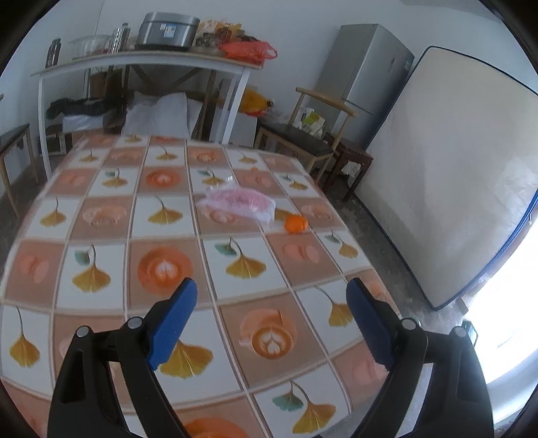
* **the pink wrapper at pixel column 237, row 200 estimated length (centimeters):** 11.8
